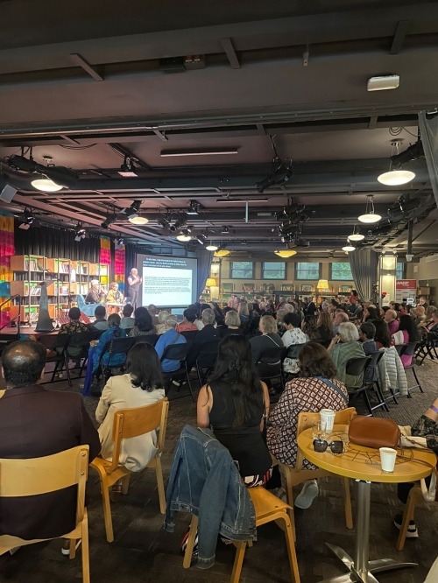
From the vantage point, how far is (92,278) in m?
13.2

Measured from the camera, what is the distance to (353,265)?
633 inches

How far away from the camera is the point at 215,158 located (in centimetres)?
601

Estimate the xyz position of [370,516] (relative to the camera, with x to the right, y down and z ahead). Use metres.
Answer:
(1.11, 1.64, 3.06)

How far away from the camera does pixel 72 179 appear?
551 centimetres

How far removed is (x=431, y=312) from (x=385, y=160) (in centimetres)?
713

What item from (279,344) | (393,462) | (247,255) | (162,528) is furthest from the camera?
(247,255)

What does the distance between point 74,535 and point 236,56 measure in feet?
10.1

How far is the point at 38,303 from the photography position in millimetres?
10648

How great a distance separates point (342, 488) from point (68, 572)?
219 cm

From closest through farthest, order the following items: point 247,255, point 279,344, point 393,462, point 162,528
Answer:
point 393,462 < point 162,528 < point 279,344 < point 247,255

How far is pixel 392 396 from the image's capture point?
6414 millimetres

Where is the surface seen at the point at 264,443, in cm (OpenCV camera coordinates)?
(29, 96, 264)

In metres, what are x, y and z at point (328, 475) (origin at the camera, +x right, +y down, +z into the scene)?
(0.70, 1.19, 2.70)

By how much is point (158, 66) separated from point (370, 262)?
47.0 ft

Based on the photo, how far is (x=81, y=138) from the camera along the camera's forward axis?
16.3 ft

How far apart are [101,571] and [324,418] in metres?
1.54

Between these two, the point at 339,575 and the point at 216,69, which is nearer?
the point at 339,575

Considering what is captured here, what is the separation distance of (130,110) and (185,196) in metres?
3.69

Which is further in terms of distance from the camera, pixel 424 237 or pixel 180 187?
pixel 424 237

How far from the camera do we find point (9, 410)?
6.26 feet

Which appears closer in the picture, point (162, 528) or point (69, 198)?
point (162, 528)

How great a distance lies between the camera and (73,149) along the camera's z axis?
572 centimetres
